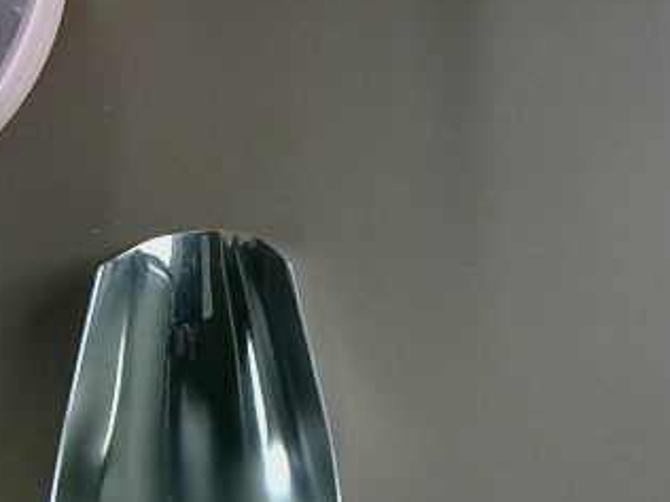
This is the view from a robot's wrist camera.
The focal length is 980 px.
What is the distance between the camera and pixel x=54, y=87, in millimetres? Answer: approximately 372 mm
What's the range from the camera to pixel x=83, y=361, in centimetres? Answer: approximately 34.5 cm
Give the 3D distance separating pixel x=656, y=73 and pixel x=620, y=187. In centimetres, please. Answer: approximately 4.5 cm
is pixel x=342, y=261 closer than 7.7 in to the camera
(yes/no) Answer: no
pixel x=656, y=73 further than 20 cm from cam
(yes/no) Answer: yes
